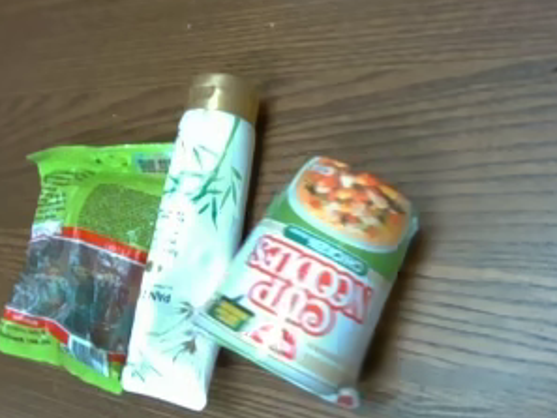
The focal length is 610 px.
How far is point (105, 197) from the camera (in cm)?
42.6
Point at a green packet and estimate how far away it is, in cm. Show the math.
Position in the image: (62, 330)
Endpoints: (55, 365), (102, 146)
Apparent size = sqrt((102 - 55)^2 + (365 - 146)^2) = 224 px
True size ≈ 16.4 cm
Depth = focal length * true size / apparent size = 610 * 16.4 / 224 = 44.7 cm
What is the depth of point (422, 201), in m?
0.354
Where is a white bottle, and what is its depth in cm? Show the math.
Position in the image: (199, 214)
Endpoints: (162, 397), (231, 76)
Apparent size = sqrt((231 - 162)^2 + (397 - 76)^2) = 328 px
True size ≈ 20.3 cm
Depth = focal length * true size / apparent size = 610 * 20.3 / 328 = 37.8 cm
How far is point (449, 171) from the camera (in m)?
0.351
